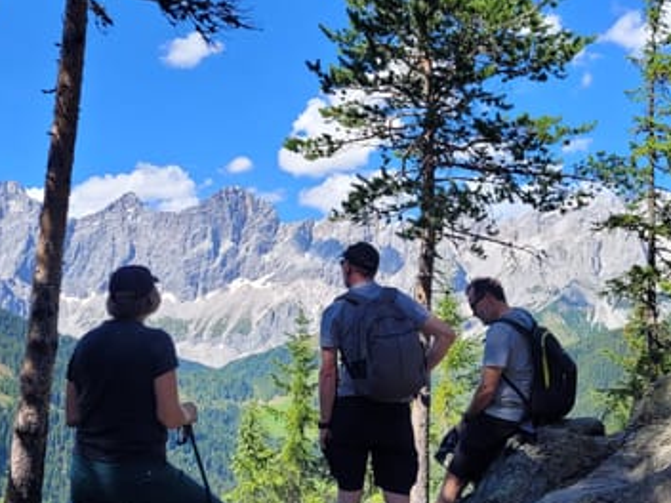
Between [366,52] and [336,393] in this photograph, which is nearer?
[336,393]

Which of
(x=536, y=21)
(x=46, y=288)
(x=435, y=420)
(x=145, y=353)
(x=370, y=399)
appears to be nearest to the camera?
(x=145, y=353)

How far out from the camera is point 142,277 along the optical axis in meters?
4.45

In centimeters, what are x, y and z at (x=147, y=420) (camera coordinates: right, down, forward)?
(-111, 99, 422)

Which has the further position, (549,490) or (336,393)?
(549,490)

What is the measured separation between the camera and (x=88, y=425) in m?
4.23

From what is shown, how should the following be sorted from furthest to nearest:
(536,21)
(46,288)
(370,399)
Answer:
(536,21) → (46,288) → (370,399)

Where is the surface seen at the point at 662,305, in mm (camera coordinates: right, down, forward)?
(9940, 1630, 21321)

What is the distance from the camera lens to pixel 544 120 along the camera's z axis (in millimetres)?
15696

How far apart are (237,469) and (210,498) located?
32.0 meters

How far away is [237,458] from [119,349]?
3224 cm

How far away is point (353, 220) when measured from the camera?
16746mm

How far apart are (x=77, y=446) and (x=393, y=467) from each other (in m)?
2.54

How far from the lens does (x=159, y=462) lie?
14.2 ft

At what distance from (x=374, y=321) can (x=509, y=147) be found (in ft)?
38.4

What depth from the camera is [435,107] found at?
1616 centimetres

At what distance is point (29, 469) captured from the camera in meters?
8.39

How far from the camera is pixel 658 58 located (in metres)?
10.5

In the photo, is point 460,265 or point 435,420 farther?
point 435,420

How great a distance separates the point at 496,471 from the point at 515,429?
24.4 inches

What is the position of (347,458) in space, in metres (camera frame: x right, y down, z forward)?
(0.10, 1.68, 5.81)

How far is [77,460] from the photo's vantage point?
14.0 feet

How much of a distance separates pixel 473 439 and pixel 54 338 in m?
5.13
